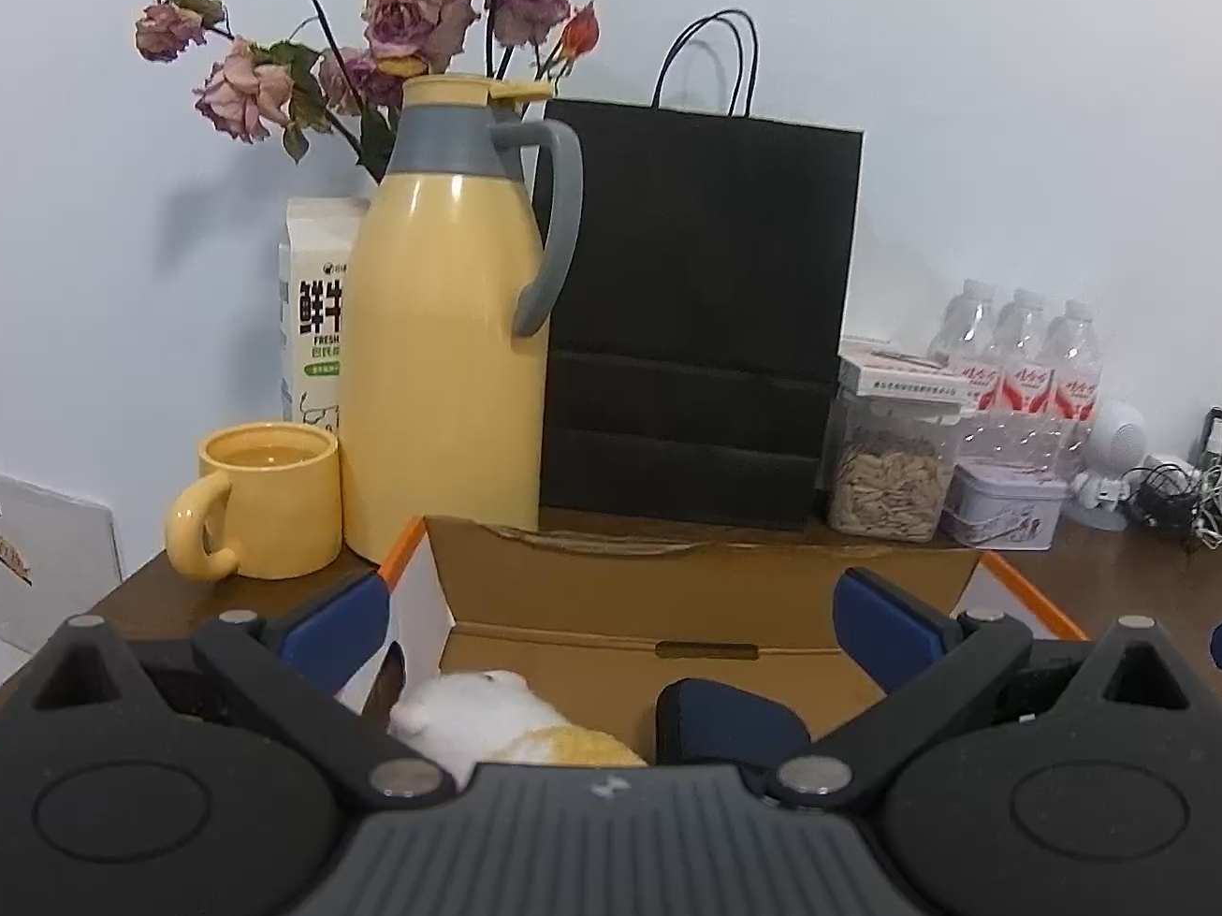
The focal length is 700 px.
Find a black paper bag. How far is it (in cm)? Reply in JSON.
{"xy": [702, 301], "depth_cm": 53.7}
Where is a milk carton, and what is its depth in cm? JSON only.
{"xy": [317, 225], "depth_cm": 48.3}
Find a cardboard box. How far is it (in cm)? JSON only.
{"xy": [603, 623], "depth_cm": 37.4}
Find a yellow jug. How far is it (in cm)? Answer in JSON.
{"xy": [453, 284], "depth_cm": 39.5}
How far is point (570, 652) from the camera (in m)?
0.365
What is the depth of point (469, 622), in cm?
37.2
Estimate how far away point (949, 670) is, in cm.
7.9
